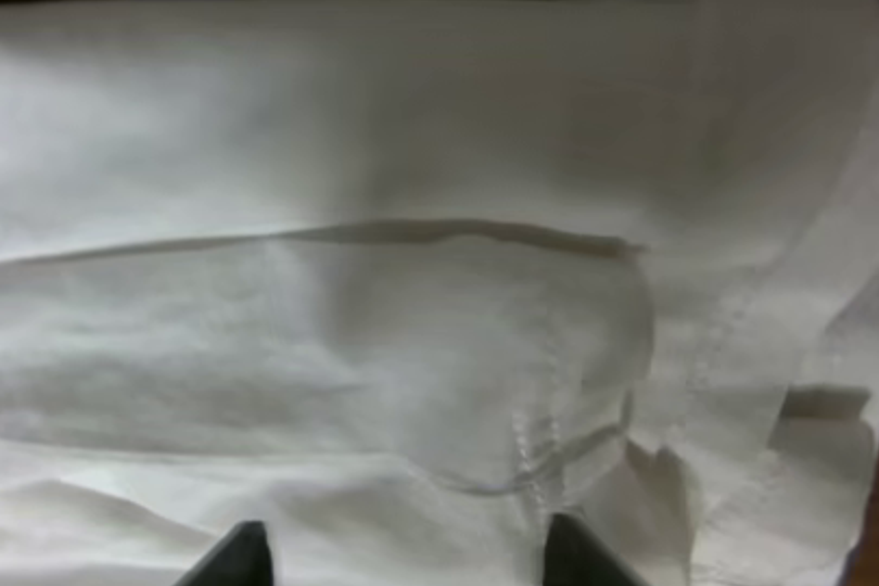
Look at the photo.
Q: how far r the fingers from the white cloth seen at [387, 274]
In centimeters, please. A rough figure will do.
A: 4 centimeters
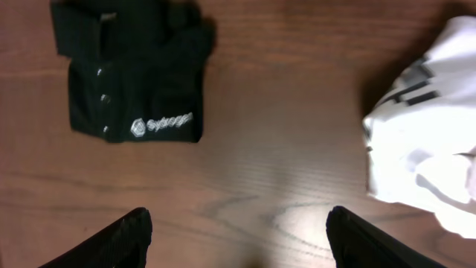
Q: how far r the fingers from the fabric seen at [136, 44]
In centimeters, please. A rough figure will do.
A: 30 centimeters
